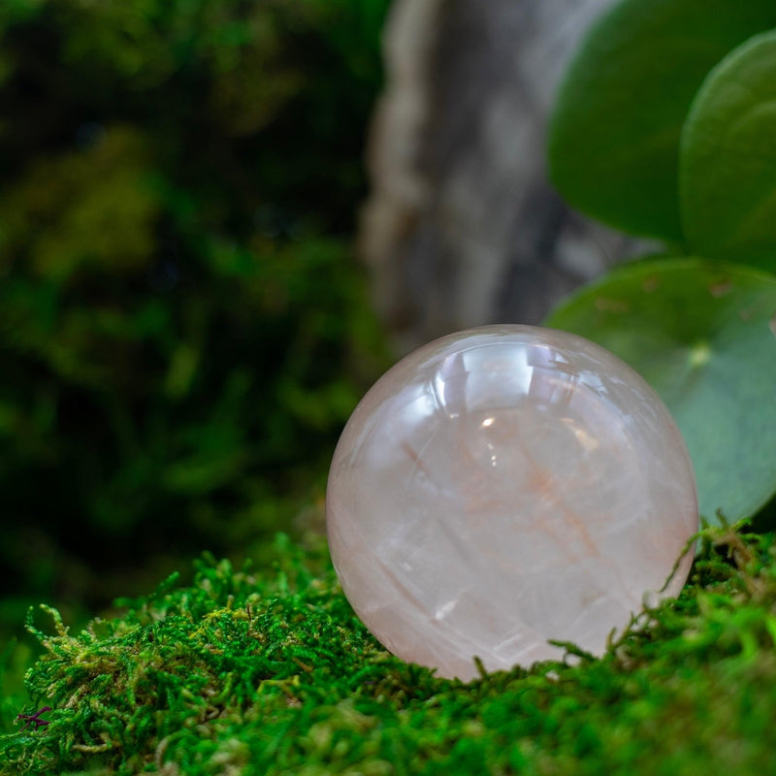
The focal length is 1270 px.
Distance between the surface at (724, 457) and the pink crystal sphere at (506, 501) please
(1) 1.3 inches
(2) 2.5 inches
2

Determine whether the surface at (724, 457) or the surface at (369, 521) is closer to the camera.
(1) the surface at (369, 521)
(2) the surface at (724, 457)
1

More than 10 inches between the camera and the pink crystal sphere at (506, 501)?
(1) No
(2) Yes
1

What distance is the surface at (601, 439) from the camera at?
(1) 3.8 inches
(2) 6.7 inches
2

Find the depth of the surface at (516, 381).
(1) 27.6 inches
(2) 6.8 inches
(3) 13.7 inches
(4) 55.7 inches
2

